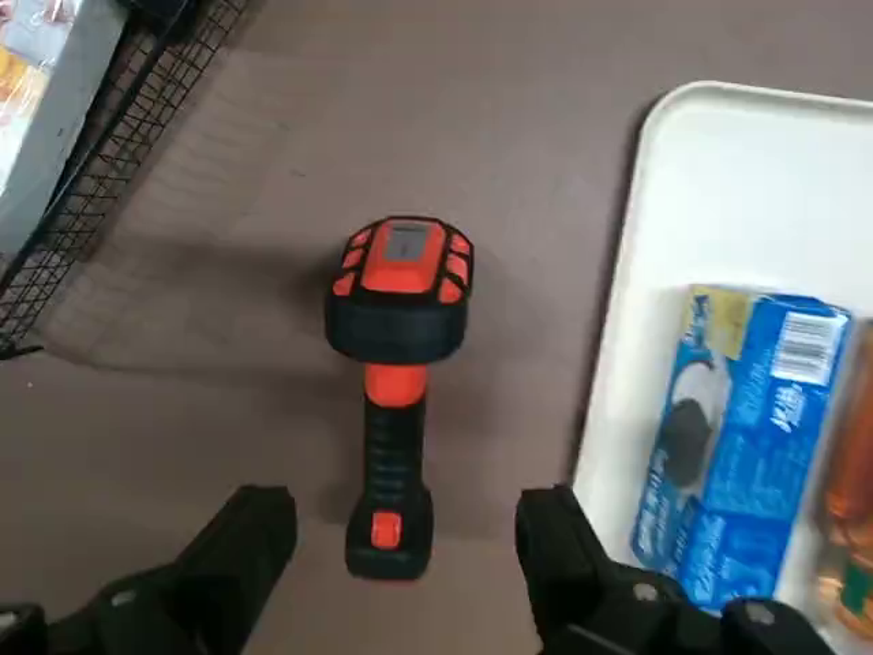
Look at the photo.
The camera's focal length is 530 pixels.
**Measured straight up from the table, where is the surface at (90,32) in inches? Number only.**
1.2

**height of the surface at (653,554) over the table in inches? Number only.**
1.2

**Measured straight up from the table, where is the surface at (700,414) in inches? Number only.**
1.5

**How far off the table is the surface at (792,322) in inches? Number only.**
2.2

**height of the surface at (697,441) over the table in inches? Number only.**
1.7

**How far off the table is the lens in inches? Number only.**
12.7

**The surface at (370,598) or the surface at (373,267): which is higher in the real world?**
surface at (373,267)

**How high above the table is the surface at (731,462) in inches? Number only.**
2.3

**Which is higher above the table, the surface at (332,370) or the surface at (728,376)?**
surface at (728,376)

